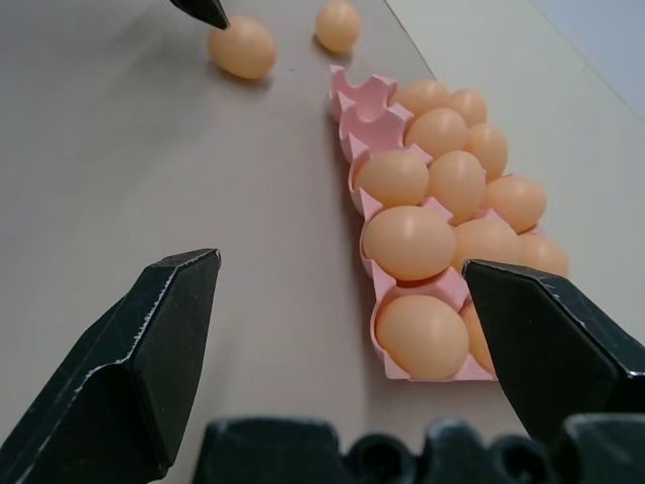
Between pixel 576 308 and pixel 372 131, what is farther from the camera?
pixel 372 131

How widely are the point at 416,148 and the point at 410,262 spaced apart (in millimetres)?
100

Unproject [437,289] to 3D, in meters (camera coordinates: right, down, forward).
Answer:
(0.061, 0.025, 0.204)

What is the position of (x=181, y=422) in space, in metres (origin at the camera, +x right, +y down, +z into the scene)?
(-0.025, 0.034, 0.073)

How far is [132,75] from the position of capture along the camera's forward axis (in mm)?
259

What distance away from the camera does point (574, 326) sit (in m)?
0.064

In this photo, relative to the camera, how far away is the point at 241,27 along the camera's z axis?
268 millimetres

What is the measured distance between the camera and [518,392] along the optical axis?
0.081 m

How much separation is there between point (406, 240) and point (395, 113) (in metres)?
0.122

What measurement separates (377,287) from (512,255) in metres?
0.085

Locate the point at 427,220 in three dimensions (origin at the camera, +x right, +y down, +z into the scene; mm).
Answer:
(56, -11, 203)

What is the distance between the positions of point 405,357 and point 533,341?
0.357ft

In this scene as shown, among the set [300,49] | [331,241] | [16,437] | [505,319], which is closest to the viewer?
[16,437]

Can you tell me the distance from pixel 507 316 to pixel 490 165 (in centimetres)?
22.6

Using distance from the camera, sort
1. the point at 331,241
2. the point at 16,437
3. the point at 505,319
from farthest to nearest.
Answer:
1. the point at 331,241
2. the point at 505,319
3. the point at 16,437

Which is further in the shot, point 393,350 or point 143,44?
point 143,44

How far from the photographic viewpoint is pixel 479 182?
0.810 feet

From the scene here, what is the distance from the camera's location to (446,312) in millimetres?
185

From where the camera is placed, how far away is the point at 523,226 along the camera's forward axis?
0.260 meters

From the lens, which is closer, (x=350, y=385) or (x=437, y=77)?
(x=350, y=385)

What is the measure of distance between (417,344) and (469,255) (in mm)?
67

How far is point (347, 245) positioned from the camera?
0.809ft

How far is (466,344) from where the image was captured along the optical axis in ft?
0.601
